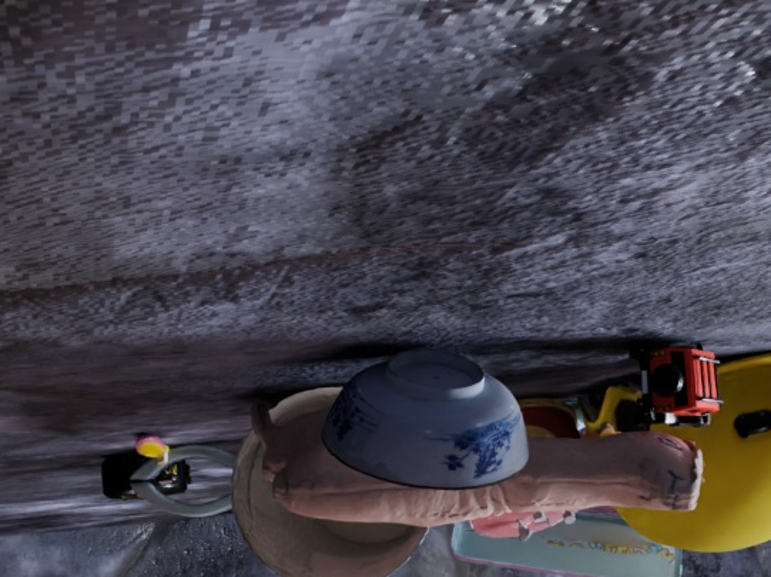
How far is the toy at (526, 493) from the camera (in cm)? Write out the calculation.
Endpoints: (263, 456), (699, 493)
Real size ≈ 26.6 cm
Apparent size = √((699 − 263)² + (493 − 456)²) = 438 px
Focal length ≈ 1310 px
Depth = focal length × real size ÷ apparent size = 1310 × 26.6 ÷ 438 = 79.6 cm
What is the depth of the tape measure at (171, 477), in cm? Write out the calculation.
Endpoints: (101, 476), (191, 476)
Real size ≈ 8.2 cm
Apparent size = 191 − 101 = 90 px
Depth = focal length × real size ÷ apparent size = 1310 × 8.2 ÷ 90 = 119.4 cm
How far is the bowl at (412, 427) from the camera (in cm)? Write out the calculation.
Endpoints: (321, 432), (525, 431)
Real size ≈ 11.1 cm
Apparent size = √((525 − 321)² + (432 − 431)²) = 204 px
Depth = focal length × real size ÷ apparent size = 1310 × 11.1 ÷ 204 = 71.3 cm
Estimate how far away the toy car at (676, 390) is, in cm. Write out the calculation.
Endpoints: (642, 386), (718, 386)
Real size ≈ 4.8 cm
Apparent size = 718 − 642 = 76 px
Depth = focal length × real size ÷ apparent size = 1310 × 4.8 ÷ 76 = 82.7 cm
